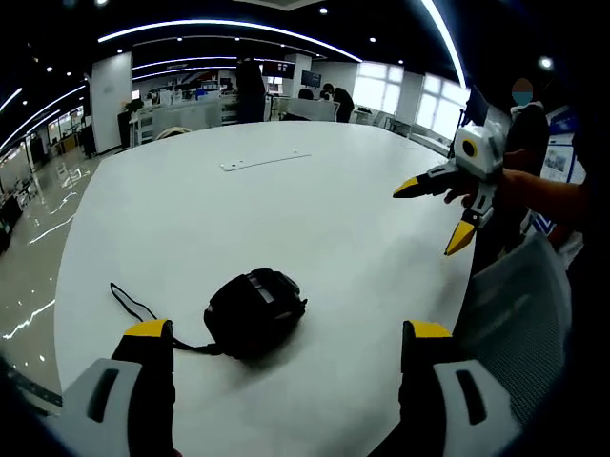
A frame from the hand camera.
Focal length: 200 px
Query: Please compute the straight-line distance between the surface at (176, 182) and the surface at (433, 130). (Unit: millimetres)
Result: 6059 mm.
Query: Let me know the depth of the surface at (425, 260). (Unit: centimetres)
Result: 32.3 cm.
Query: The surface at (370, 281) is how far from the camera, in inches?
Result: 10.8 in.
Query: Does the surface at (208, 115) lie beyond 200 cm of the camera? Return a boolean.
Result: False
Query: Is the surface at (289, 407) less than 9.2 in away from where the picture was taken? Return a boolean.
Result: True
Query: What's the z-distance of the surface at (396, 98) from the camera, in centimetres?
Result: 446.0 cm.
